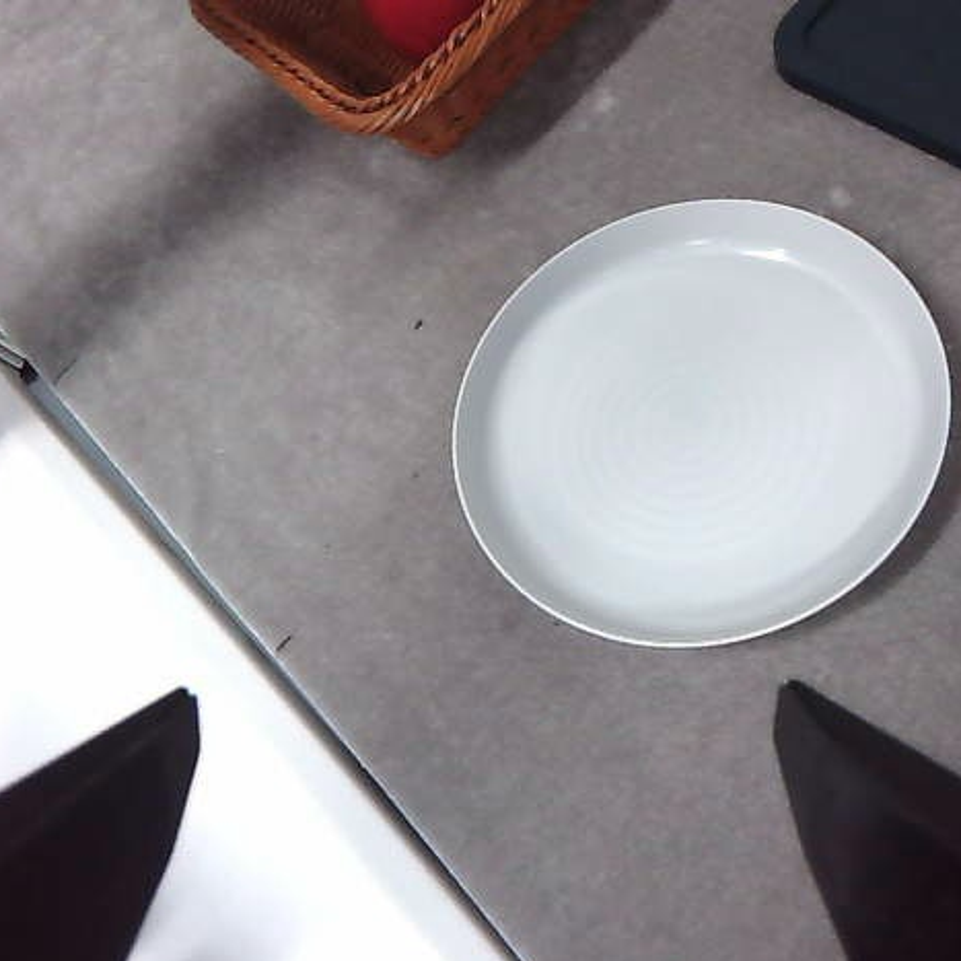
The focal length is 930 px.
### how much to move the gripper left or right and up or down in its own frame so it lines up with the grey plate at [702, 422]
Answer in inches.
The alignment correction needed for the grey plate at [702, 422] in the tool frame is 3.3 inches right and 1.4 inches down.

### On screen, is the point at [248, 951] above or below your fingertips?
In the camera image, the point at [248, 951] is below the fingertips.

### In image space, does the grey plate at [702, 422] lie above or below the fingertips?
In the picture, the grey plate at [702, 422] is above the fingertips.

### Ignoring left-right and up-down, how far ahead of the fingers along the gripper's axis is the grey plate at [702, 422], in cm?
The gripper's remaining advance to be level with the grey plate at [702, 422] is 24.5 centimeters.

